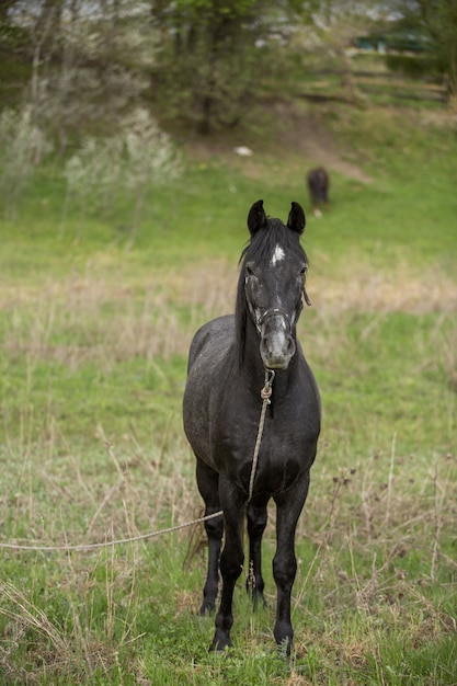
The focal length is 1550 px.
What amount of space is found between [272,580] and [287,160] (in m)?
59.2

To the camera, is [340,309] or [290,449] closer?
[290,449]

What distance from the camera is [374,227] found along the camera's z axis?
186 feet

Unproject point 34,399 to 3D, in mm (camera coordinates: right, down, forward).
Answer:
(-2439, 710, 19547)

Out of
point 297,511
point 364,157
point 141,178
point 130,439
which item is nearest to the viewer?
point 297,511

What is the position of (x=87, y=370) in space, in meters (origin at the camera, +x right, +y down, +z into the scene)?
(-2.01, 0.40, 22.08)

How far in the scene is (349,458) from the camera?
13.5 meters

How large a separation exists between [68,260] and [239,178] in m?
20.4

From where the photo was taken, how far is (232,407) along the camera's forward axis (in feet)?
27.3

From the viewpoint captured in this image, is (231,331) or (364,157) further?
(364,157)

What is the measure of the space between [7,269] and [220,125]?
33.9 m

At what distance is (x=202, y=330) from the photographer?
11695 mm

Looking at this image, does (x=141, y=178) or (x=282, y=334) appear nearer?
(x=282, y=334)

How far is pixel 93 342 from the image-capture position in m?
24.2

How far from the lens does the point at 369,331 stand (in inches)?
1051

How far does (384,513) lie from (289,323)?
519cm

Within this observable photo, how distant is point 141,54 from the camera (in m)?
55.9

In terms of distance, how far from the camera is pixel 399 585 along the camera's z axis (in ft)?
31.2

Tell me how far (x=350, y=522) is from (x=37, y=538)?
7.37ft

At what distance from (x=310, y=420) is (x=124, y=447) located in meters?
8.75

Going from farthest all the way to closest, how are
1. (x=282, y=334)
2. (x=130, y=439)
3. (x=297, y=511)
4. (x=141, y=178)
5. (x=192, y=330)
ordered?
(x=141, y=178), (x=192, y=330), (x=130, y=439), (x=297, y=511), (x=282, y=334)

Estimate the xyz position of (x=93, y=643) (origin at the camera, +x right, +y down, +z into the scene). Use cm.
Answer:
(-69, 154, 795)

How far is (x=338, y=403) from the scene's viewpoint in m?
20.9
